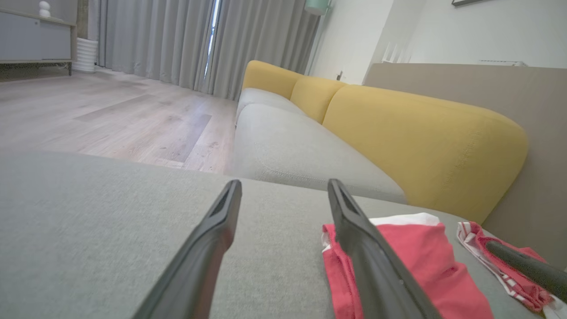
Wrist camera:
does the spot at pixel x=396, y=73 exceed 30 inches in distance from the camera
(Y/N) Y.
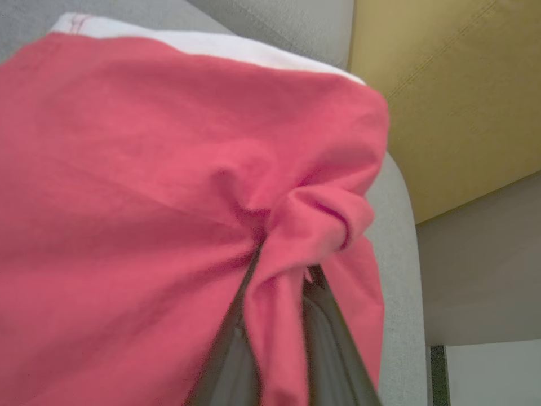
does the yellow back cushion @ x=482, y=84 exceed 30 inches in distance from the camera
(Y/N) N.
